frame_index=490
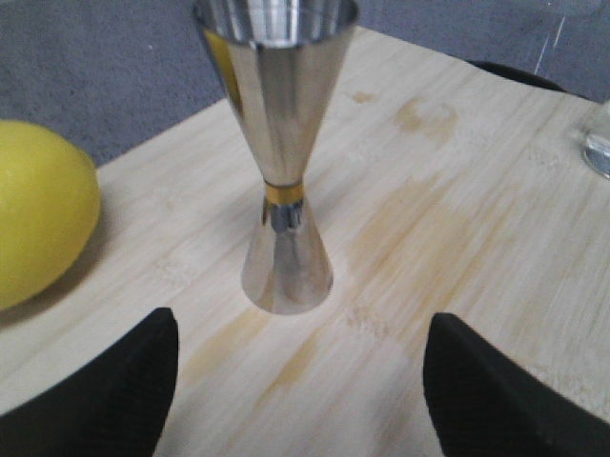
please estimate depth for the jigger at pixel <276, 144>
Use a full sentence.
The estimated depth of the jigger at pixel <276, 144> from the camera is 0.145 metres.
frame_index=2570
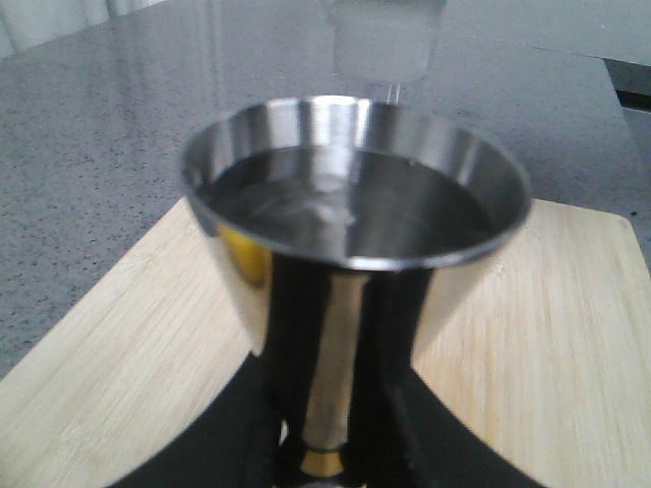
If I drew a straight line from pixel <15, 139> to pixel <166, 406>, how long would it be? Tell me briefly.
Straight-line distance, pixel <15, 139> to pixel <166, 406>: 0.296 metres.
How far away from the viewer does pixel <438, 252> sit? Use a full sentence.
Pixel <438, 252> has a depth from the camera of 0.078 metres.
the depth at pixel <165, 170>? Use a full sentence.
The camera sees pixel <165, 170> at a depth of 0.373 metres.
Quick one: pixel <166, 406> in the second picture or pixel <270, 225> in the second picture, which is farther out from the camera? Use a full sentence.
Of pixel <270, 225> in the second picture and pixel <166, 406> in the second picture, the one sitting further away is pixel <166, 406> in the second picture.
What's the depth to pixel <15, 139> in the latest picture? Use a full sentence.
The scene depth at pixel <15, 139> in the latest picture is 0.391 metres.
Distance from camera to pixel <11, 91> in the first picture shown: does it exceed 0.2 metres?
Yes
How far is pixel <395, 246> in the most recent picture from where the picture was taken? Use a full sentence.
The camera is separated from pixel <395, 246> in the most recent picture by 0.090 metres.
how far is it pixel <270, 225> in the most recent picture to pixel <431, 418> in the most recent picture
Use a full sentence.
The actual distance between pixel <270, 225> in the most recent picture and pixel <431, 418> in the most recent picture is close to 0.040 metres.
